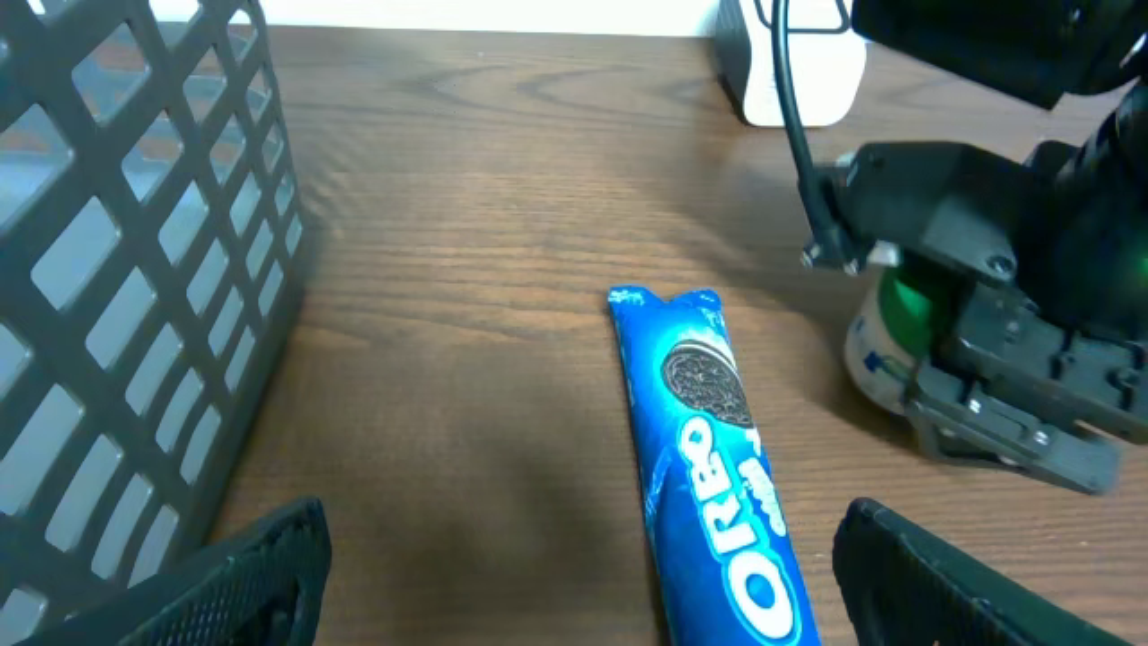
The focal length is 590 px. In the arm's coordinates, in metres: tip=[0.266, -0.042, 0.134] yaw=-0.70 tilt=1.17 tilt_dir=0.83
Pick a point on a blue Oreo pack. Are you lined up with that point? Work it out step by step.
Blue Oreo pack: at (736, 598)
Where the gripper would land if lowered straight down: below the image
Error right in the image ~ 0.067 m
Error up in the image ~ 0.023 m
Image right, in the arm's axes = (cos(yaw), sin(yaw)) = (cos(-0.70), sin(-0.70)) = (0.765, -0.644)
Image up, in the arm's axes = (-sin(yaw), cos(yaw)) = (0.644, 0.765)
Move = error right * image right + error up * image up = 0.067 * (0.765, -0.644) + 0.023 * (0.644, 0.765) = (0.066, -0.026) m
New position = tip + move = (0.266, -0.042) + (0.066, -0.026) = (0.332, -0.068) m
Length of the move = sqrt(0.066**2 + (-0.026)**2) = 0.071 m
Lined up (within 0.02 m)? 0.071 >= 0.02, so no
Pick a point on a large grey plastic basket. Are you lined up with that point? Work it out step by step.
Large grey plastic basket: at (153, 225)
Where the gripper would land if lowered straight down: below the image
Error right in the image ~ -0.109 m
Error up in the image ~ 0.082 m
Image right, in the arm's axes = (cos(yaw), sin(yaw)) = (cos(-0.70), sin(-0.70)) = (0.765, -0.644)
Image up, in the arm's axes = (-sin(yaw), cos(yaw)) = (0.644, 0.765)
Move = error right * image right + error up * image up = -0.109 * (0.765, -0.644) + 0.082 * (0.644, 0.765) = (-0.031, 0.133) m
New position = tip + move = (0.266, -0.042) + (-0.031, 0.133) = (0.235, 0.091) m
Length of the move = sqrt((-0.031)**2 + 0.133**2) = 0.137 m
Lined up (within 0.02 m)? 0.137 >= 0.02, so no
